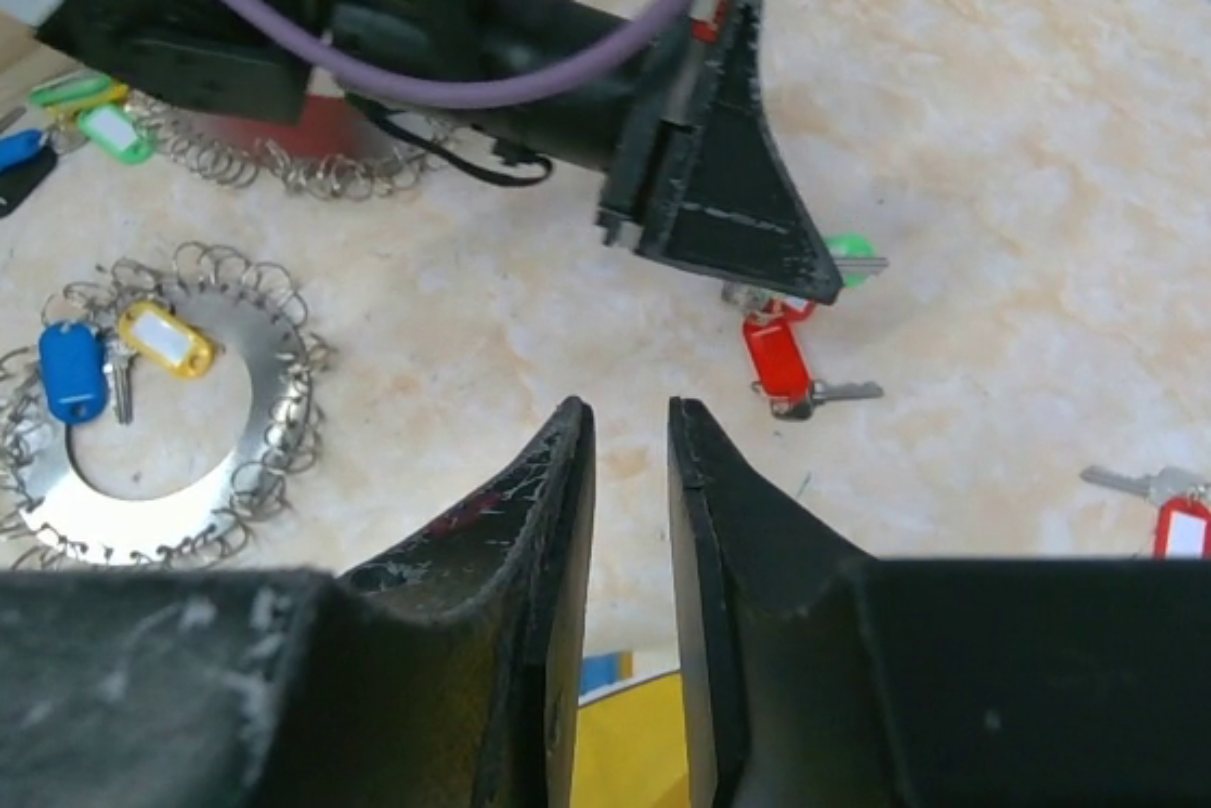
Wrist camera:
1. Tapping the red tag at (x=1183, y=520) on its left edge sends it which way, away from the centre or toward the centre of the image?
Away from the centre.
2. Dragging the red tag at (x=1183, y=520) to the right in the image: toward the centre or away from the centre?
Away from the centre.
